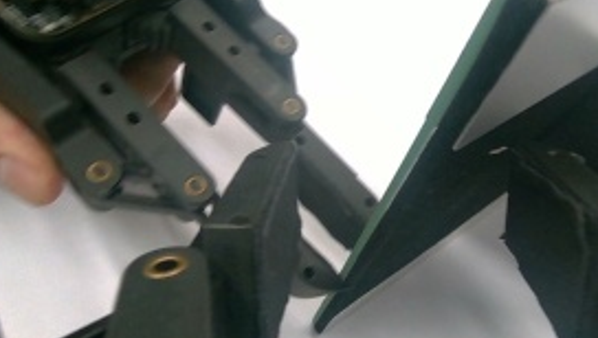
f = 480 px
From where this photo was taken, how far away is pixel (128, 95)? (Unit: millimetres) Number only.

128

What distance is pixel (1, 64) from the camera at? (Unit: millimetres) Number only.

119

Which would the camera see as farther away: pixel (148, 249) or pixel (205, 47)?

pixel (148, 249)

Which has the larger depth value, pixel (403, 18) or pixel (258, 66)?

pixel (403, 18)

Could you estimate how far pixel (212, 5) is from the camera? (Unit: millimetres) Number only.

151

